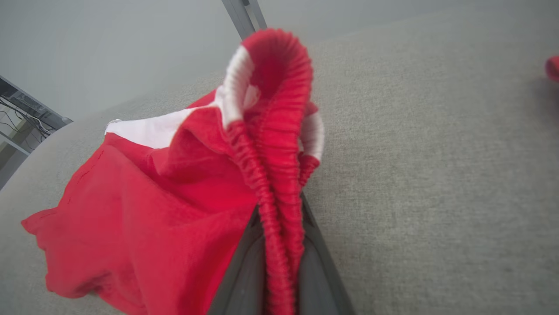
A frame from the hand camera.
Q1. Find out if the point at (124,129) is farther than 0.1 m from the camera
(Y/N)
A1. Y.

